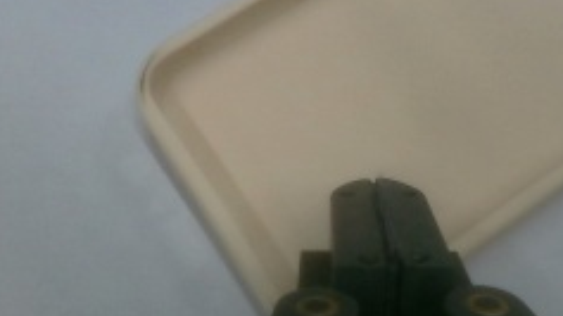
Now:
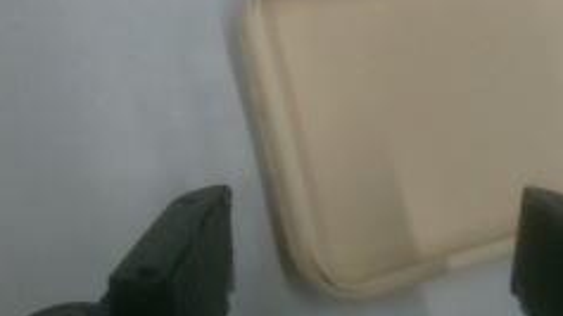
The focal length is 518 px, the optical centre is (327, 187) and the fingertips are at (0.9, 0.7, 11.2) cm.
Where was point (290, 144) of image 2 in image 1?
[220, 210]
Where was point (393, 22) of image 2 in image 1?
[293, 52]
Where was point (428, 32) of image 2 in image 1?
[334, 45]
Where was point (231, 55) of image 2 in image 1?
[152, 151]
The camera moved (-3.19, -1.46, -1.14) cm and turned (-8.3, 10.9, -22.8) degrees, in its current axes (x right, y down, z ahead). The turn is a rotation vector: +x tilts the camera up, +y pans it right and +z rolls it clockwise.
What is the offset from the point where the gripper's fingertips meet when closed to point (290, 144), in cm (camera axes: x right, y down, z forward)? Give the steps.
Same point in image 1: (220, 210)
Lens distortion: small
With the camera's turn undone = (220, 210) rotated by (8.3, -10.9, 22.8) degrees = (127, 69)
Disparity in x = 127 - 290 = -163 px
Pixels from centre = 127 - 327 = -200 px
Depth = (focal length * move right - pixels from centre * move ahead) / disparity = (518 * (-3.19) - (-200) * (-1.14)) / (-163) = (-1652.42 - 228) / (-163) = -1880.42 / (-163) = 11.5 cm
Right of the camera = (x - centre x) * depth / focal length = (290 - 327) * 11.5 / 518 = -0.8 cm
Down from the camera = (y - centre y) * depth / focal length = (144 - 187) * 11.5 / 518 = -1.0 cm
From the fingertips = (right, down, depth) - fingertips = (-0.8, -1.0, 11.5) - (0.9, 0.7, 11.2) = (-1.7, -1.7, 0.3) cm
Would closing now pinch that exact spot? maybe
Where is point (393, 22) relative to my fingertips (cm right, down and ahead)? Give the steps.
Same point in image 1: (293, 52)
Lens distortion: small
With the camera's turn undone = (293, 52) rotated by (8.3, -10.9, 22.8) degrees = (265, -57)
Disparity in x = 265 - 393 = -128 px
Pixels from centre = 265 - 327 = -62 px
Depth = (focal length * move right - pixels from centre * move ahead) / disparity = (518 * (-3.19) - (-62) * (-1.14)) / (-128) = (-1652.42 - 70.68) / (-128) = -1723.1 / (-128) = 13.5 cm
Right of the camera = (x - centre x) * depth / focal length = (393 - 327) * 13.5 / 518 = 1.7 cm
Down from the camera = (y - centre y) * depth / focal length = (22 - 187) * 13.5 / 518 = -4.3 cm
From the fingertips = (right, down, depth) - fingertips = (1.7, -4.3, 13.5) - (0.9, 0.7, 11.2) = (0.8, -5.0, 2.3) cm
Would closing now pinch that exact spot? no
